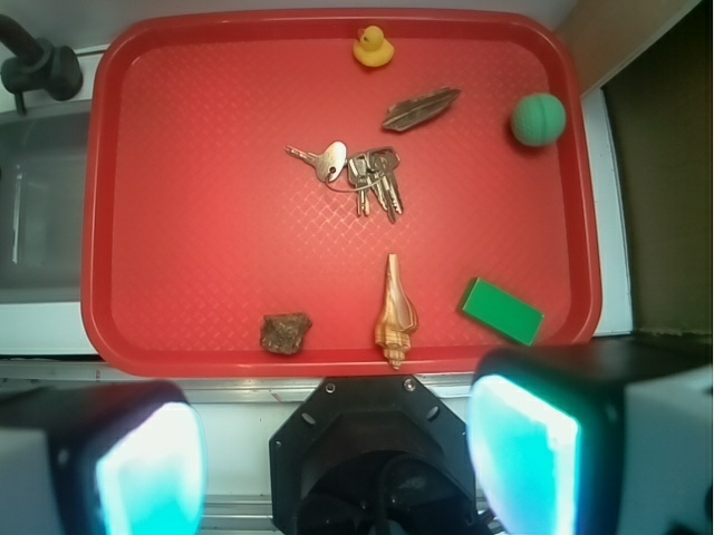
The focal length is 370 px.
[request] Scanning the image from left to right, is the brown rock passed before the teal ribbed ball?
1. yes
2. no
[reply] 1.
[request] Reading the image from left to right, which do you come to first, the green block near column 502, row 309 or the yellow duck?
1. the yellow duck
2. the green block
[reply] 1.
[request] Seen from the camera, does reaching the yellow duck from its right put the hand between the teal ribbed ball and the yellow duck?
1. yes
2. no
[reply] 1.
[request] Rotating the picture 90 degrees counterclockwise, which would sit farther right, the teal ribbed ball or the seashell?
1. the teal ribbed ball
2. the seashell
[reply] 2.
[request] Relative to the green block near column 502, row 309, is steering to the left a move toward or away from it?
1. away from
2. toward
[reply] 1.
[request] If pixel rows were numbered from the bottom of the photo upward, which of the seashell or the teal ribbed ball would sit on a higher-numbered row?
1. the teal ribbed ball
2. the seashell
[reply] 1.
